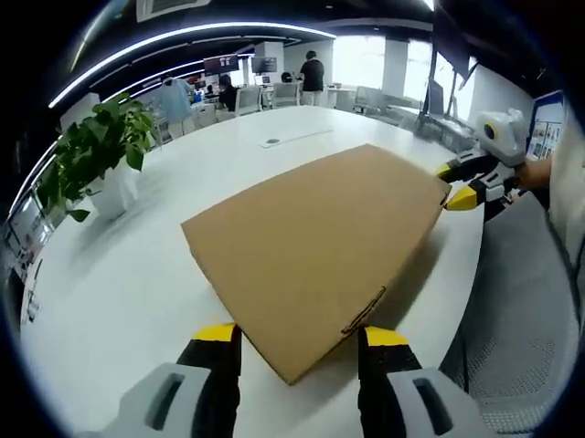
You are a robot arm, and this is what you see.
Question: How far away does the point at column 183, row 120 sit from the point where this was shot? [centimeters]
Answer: 184.9 cm

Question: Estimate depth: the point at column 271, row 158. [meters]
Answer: 0.445 m

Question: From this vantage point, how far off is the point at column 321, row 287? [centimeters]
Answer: 10.9 cm

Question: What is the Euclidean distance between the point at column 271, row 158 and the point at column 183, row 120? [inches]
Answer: 97.6 in

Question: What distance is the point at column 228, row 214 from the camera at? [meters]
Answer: 0.150 m

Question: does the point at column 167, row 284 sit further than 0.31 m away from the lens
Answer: no

